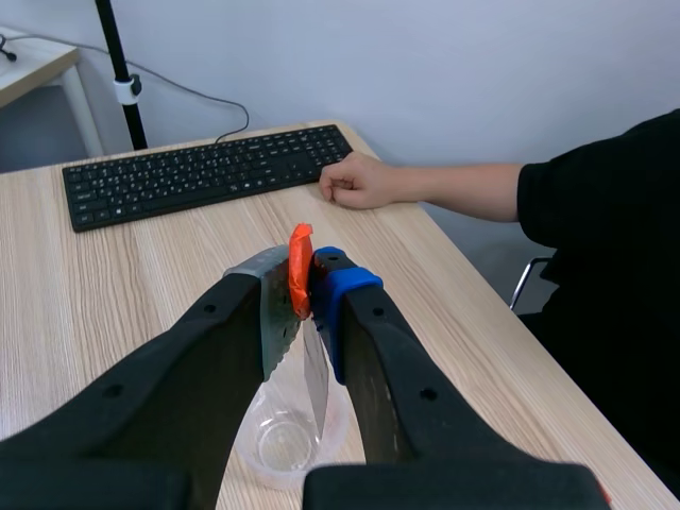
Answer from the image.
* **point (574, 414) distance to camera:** 44.9 cm
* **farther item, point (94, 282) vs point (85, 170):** Point (85, 170)
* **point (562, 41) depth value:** 59.4 cm
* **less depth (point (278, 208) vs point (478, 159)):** Point (278, 208)
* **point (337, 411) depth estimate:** 33.5 cm
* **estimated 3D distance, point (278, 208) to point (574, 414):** 44.3 cm
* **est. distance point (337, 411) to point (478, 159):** 56.8 cm
